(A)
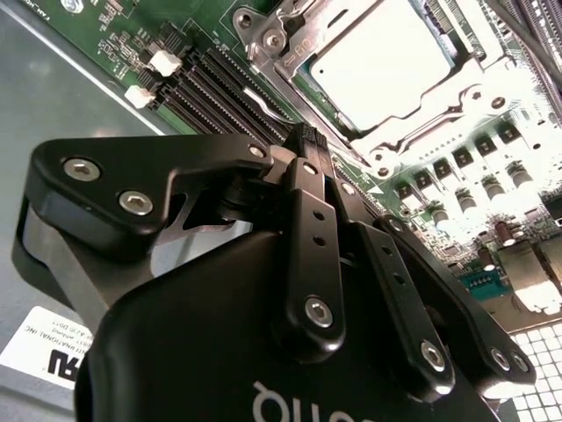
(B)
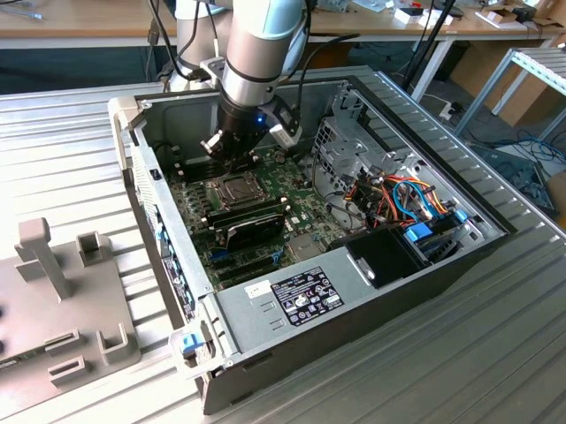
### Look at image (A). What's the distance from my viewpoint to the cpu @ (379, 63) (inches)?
approximately 5.3 inches

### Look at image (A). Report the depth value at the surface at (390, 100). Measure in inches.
approximately 5.7 inches

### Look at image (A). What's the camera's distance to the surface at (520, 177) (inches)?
approximately 6.5 inches

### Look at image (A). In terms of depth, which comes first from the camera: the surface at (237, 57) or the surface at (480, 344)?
the surface at (480, 344)

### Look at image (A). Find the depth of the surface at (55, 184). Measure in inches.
approximately 2.6 inches

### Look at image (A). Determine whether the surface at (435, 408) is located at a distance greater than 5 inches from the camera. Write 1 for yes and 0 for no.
0

